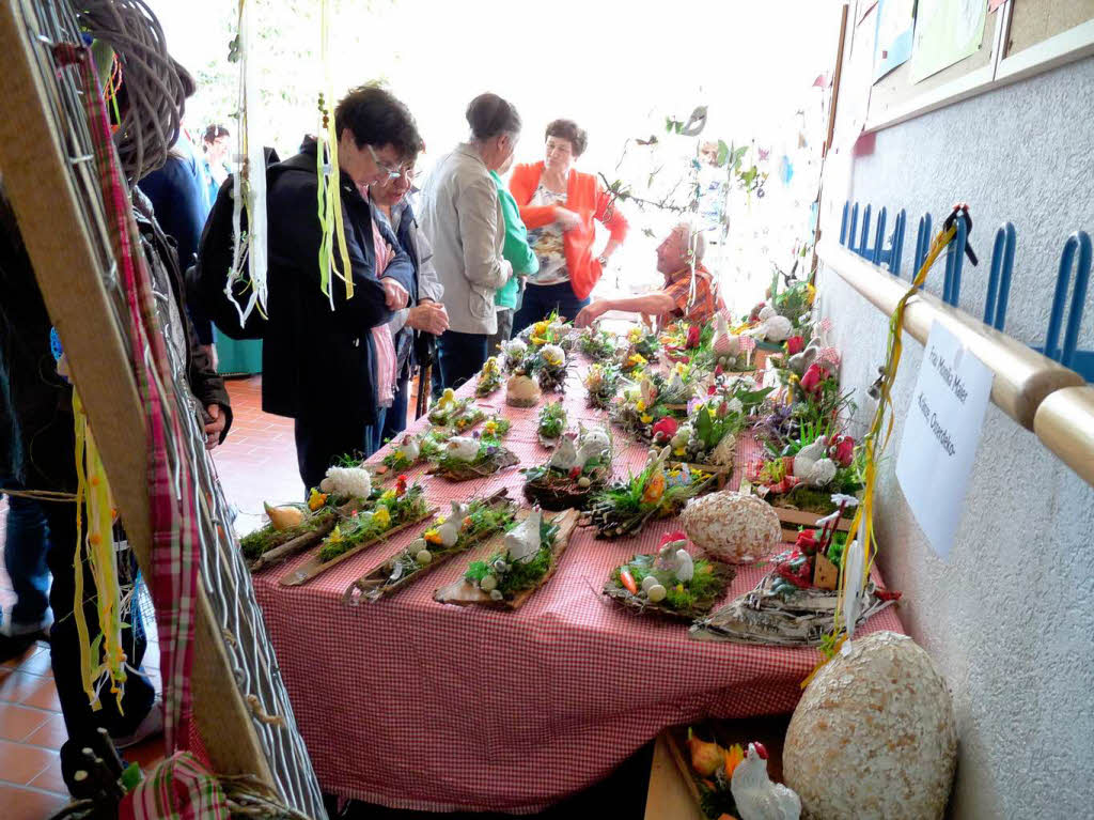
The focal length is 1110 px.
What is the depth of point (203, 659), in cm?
122.3
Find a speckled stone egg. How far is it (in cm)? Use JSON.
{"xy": [874, 735], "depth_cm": 164.0}
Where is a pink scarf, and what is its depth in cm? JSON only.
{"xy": [383, 329], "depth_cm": 327.4}
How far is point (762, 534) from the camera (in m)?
2.257
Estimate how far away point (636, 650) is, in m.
2.008
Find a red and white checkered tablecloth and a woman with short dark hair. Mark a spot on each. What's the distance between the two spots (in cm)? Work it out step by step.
Red and white checkered tablecloth: at (504, 669), depth ≈ 207.3 cm
Woman with short dark hair: at (469, 234), depth ≈ 403.7 cm
Gap across the image ≈ 113.6 cm
Depth gap = 403.7 − 207.3 = 196.4 cm
Straight-line distance = √(gap across the image² + depth gap²) = √(113.6² + 196.4²) = 226.9 cm
